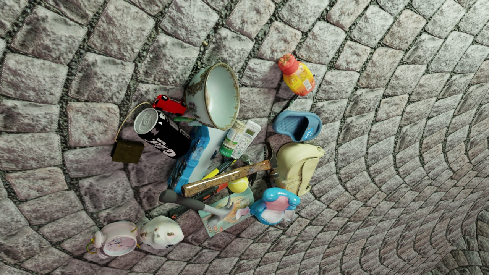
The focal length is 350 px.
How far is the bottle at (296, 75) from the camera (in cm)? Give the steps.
Opposite edges: (282, 56), (309, 92)
Actual size across the view ~ 12.3 cm
Size in the image = sqrt((309 - 282)**2 + (92 - 56)**2) = 45 px
Depth = focal length * actual size / size in the image = 350 * 12.3 / 45 = 95.7 cm
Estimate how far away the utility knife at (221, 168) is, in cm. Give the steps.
Opposite edges: (205, 179), (233, 158)
Actual size across the view ~ 11.1 cm
Size in the image = sqrt((233 - 205)**2 + (179 - 158)**2) = 35 px
Depth = focal length * actual size / size in the image = 350 * 11.1 / 35 = 111.0 cm
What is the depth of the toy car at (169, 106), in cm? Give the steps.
Opposite edges: (155, 100), (185, 110)
Actual size across the view ~ 8.0 cm
Size in the image = sqrt((185 - 155)**2 + (110 - 100)**2) = 32 px
Depth = focal length * actual size / size in the image = 350 * 8.0 / 32 = 87.5 cm
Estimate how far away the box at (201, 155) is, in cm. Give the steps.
Opposite edges: (211, 127), (178, 193)
Actual size across the view ~ 21.1 cm
Size in the image = sqrt((211 - 178)**2 + (193 - 127)**2) = 74 px
Depth = focal length * actual size / size in the image = 350 * 21.1 / 74 = 99.8 cm
